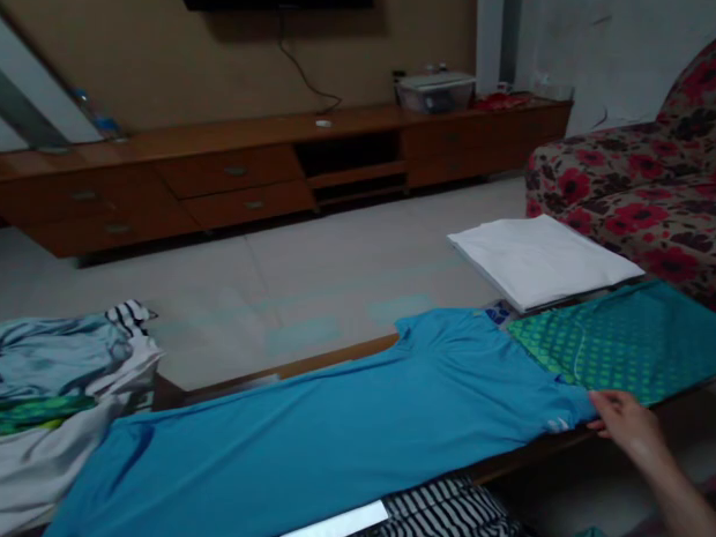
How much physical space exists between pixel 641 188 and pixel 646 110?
0.976m

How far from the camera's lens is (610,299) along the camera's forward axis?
0.557 metres

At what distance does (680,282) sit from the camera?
0.777 metres

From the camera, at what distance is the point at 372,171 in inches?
80.63

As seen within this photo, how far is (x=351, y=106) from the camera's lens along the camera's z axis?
80.31 inches

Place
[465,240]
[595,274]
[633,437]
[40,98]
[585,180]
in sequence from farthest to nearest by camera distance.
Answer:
[40,98] → [585,180] → [465,240] → [595,274] → [633,437]

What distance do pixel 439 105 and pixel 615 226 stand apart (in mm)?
1292

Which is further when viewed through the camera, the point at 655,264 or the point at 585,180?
the point at 585,180

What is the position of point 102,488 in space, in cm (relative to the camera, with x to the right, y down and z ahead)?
(-29.2, 34.7, 48.4)

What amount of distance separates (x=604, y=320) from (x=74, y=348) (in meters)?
0.833

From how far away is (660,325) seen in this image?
0.480 meters

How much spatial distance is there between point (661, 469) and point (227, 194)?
5.954ft

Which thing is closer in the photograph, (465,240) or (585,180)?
(465,240)

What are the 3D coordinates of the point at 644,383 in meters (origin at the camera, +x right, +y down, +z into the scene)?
(0.400, 0.214, 0.405)

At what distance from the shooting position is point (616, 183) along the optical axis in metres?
0.996

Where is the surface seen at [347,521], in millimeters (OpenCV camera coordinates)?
(-15, 373, 378)

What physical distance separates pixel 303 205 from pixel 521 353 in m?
1.584

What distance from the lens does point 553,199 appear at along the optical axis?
1.133 meters

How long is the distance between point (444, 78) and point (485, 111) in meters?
0.289

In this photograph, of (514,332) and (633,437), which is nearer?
(633,437)

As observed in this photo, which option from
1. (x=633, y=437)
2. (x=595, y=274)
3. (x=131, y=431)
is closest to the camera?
(x=633, y=437)

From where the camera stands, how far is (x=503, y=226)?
2.715 ft

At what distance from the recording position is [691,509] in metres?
0.211
